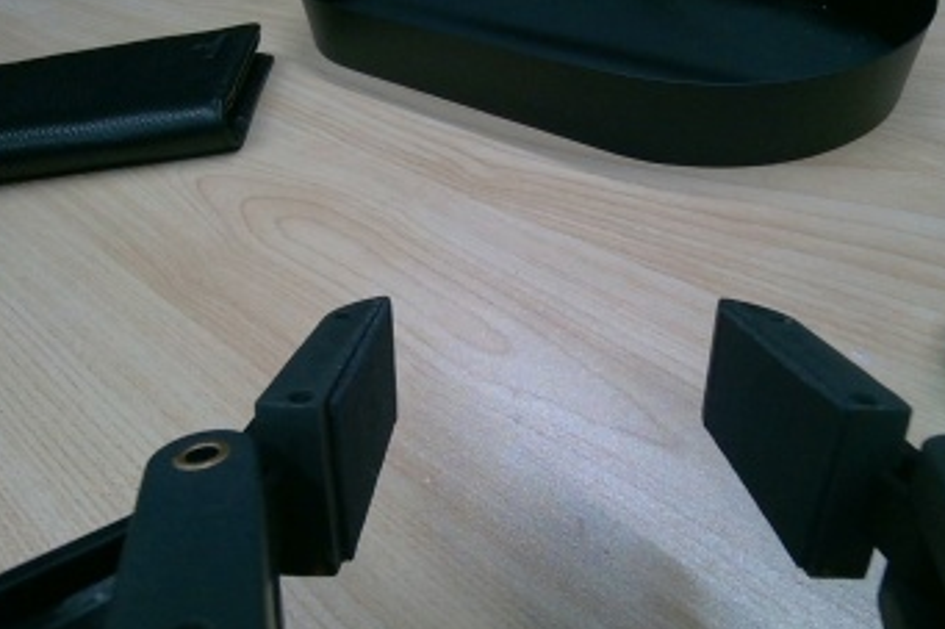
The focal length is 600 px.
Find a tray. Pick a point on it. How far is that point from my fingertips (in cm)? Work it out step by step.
Where the fingertips would meet: pixel (551, 356), depth ≈ 11.2 cm
Tray: pixel (713, 67), depth ≈ 25.4 cm
Forward = object depth − fingertip depth = 25.4 − 11.2 = 14.2 cm
Right of the fingertips ≈ 8.0 cm
Down from the fingertips ≈ -11.4 cm
Total distance = √(forward² + right² + down²) = √(14.2² + 8.0² + (-11.4)²) = 19.9 cm
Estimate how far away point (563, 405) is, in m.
0.15
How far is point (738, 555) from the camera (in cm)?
11.9
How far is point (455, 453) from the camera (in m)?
0.14
